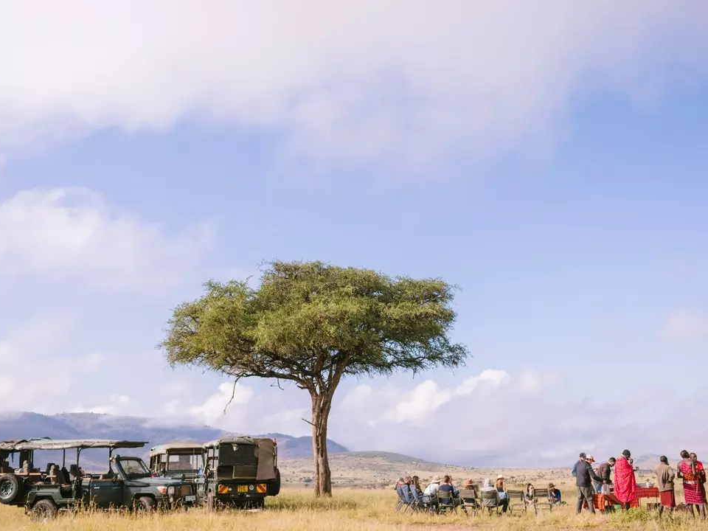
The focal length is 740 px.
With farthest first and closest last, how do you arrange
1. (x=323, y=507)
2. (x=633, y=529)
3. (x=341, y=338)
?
1. (x=341, y=338)
2. (x=323, y=507)
3. (x=633, y=529)

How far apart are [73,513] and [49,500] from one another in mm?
2463

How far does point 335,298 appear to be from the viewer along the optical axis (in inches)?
1442

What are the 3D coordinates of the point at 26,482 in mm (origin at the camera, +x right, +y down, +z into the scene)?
(-10589, 7038, 24590)

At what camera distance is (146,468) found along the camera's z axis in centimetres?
2710

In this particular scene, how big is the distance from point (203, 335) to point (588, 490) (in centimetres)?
2010

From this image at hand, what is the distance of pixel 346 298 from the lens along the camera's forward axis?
121ft

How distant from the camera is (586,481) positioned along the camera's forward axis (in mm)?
24151

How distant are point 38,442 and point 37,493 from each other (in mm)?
2231

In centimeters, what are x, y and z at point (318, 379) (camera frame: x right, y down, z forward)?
(-186, 610, 3982)

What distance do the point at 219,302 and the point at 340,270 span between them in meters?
6.67

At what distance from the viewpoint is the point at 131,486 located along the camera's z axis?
25360 mm

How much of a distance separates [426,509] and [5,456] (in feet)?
48.8

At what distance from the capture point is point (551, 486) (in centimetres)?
2773

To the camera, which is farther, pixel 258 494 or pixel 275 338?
pixel 275 338

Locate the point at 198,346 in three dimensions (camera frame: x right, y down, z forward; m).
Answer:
(-7.75, 4.07, 37.42)

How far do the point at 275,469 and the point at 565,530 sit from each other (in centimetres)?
1340

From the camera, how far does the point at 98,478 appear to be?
1001 inches

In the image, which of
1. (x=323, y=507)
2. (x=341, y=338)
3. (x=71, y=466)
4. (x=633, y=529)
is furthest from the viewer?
(x=341, y=338)

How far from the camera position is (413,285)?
40.1 m

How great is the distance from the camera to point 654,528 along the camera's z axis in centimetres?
1979

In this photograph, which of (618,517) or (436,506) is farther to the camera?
(436,506)

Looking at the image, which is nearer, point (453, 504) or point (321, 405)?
point (453, 504)
